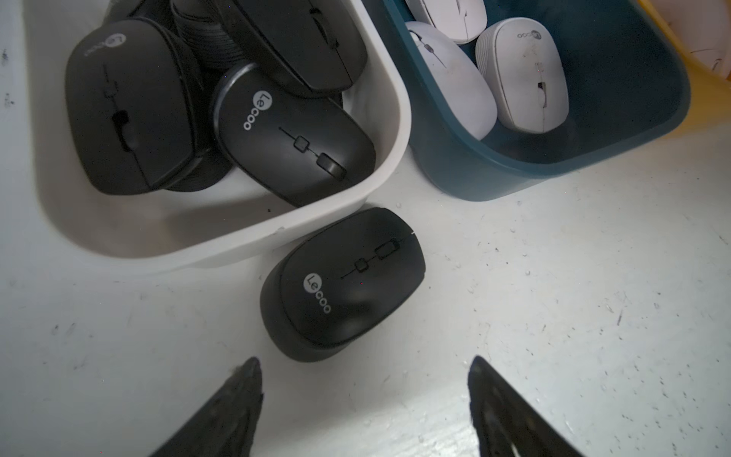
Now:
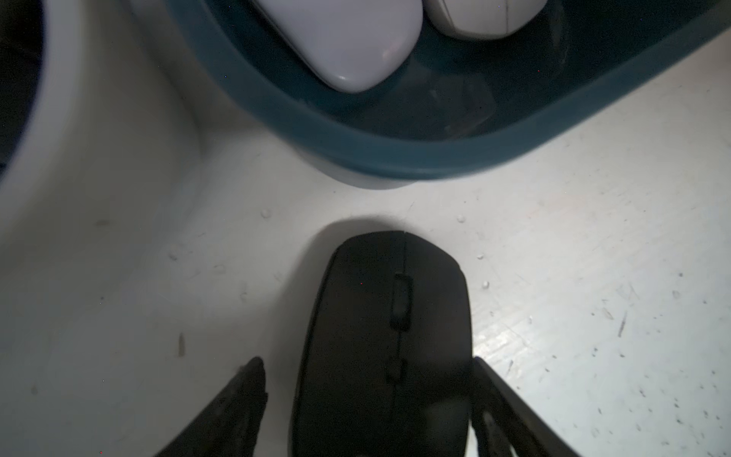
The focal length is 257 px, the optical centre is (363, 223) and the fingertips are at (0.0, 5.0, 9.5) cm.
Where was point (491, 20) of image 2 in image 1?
[534, 122]
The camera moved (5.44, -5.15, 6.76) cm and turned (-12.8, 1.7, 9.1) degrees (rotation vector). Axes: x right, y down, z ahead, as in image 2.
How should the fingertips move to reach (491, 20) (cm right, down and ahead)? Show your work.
In image 1: (534, 122)
Lens distortion: small
Without the rotation = (534, 122) rotated by (12.8, -1.7, -9.1) degrees = (521, 21)
Disparity in x = 521 - 491 = 30 px
Pixels from centre = 521 - 363 = 158 px
Depth = (focal length · move right - pixels from centre · move ahead) / disparity = (257 · 5.44 - 158 · 6.76) / 30 = (1398.08 - 1068.08) / 30 = 330 / 30 = 11.0 cm
Right of the camera ≈ 5.5 cm
Down from the camera ≈ -8.1 cm
From the fingertips = (right, down, depth) - fingertips = (5.5, -8.1, 11.0) - (0.0, 5.0, 9.5) = (5.5, -13.1, 1.5) cm
Between the fingers? no
